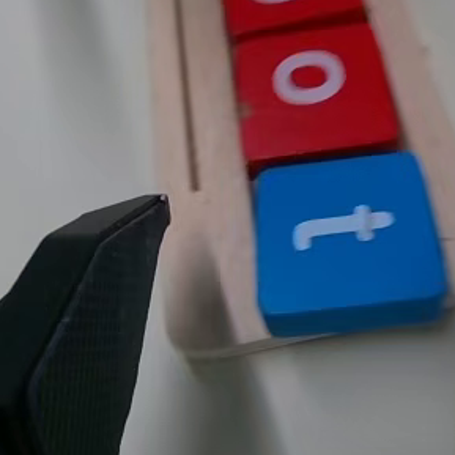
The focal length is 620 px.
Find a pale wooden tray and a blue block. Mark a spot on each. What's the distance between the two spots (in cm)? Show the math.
Pale wooden tray: pixel (207, 257), depth ≈ 12.1 cm
Blue block: pixel (350, 262), depth ≈ 10.5 cm
Gap in the image plane ≈ 2.7 cm
Depth gap = 12.1 - 10.5 = 1.6 cm
Total distance = sqrt(gap in the image plane^2 + depth gap^2) = sqrt(2.7^2 + 1.6^2) = 3.1 cm
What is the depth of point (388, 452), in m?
0.104
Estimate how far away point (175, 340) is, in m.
0.115
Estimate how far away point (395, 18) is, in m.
0.147
